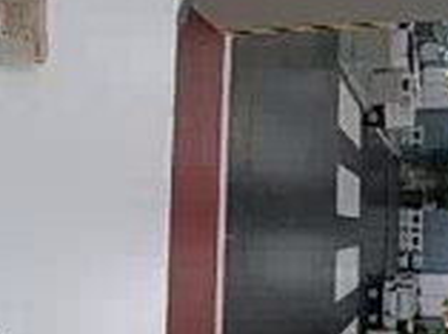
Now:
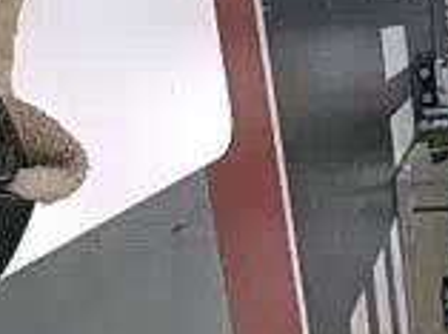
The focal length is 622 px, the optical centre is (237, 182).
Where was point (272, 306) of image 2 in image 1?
out of view
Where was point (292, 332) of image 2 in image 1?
out of view
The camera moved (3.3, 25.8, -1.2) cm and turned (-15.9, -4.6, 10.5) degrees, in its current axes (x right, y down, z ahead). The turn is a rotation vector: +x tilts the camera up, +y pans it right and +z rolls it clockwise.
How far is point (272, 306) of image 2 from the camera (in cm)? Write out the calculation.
In image 1: out of view, so can't triangulate
Depth ≈ 299.1 cm
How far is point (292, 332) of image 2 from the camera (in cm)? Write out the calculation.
In image 1: out of view, so can't triangulate
Depth ≈ 322.8 cm
